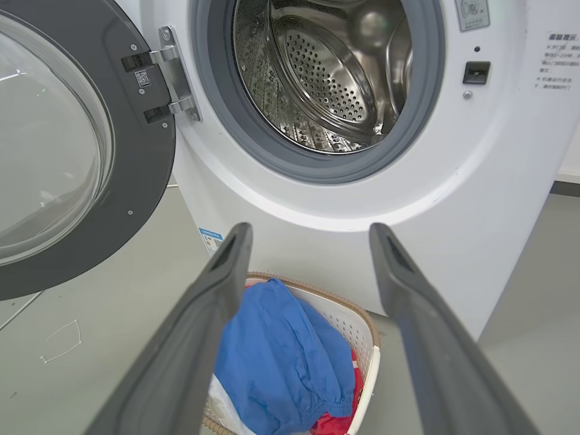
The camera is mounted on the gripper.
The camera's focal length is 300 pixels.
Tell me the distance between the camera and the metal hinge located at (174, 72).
0.464 m
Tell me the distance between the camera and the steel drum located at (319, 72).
0.753 m
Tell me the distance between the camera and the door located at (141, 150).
0.470 m
